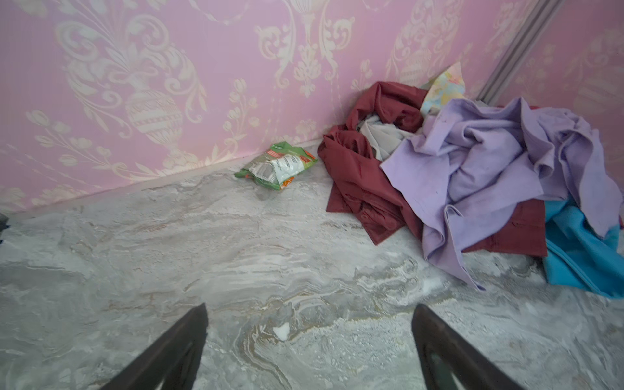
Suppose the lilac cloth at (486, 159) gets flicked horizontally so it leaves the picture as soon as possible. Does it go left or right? right
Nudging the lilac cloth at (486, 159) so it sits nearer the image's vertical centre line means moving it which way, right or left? left
